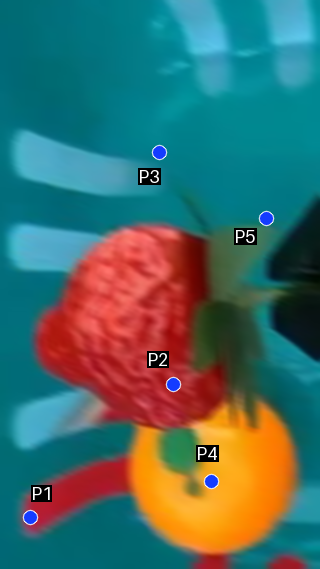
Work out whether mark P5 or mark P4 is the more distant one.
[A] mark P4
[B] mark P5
B
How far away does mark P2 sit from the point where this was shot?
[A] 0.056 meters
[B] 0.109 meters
B
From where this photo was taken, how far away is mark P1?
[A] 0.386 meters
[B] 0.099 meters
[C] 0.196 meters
C
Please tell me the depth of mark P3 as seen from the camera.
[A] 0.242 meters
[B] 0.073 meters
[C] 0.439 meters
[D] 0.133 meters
A
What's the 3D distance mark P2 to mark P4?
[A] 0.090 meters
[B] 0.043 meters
A
